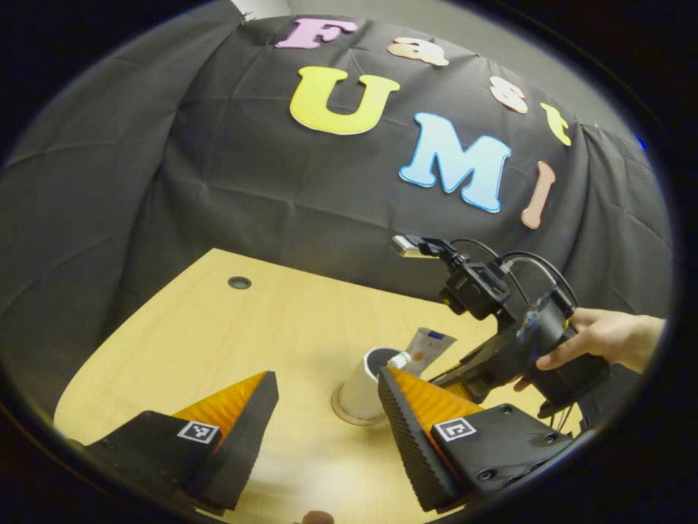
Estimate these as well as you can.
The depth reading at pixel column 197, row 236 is 0.736 meters.
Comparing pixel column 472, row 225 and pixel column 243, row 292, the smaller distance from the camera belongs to pixel column 243, row 292.
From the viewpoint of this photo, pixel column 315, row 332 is 0.469 meters away.
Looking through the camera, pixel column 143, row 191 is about 0.577 meters away.
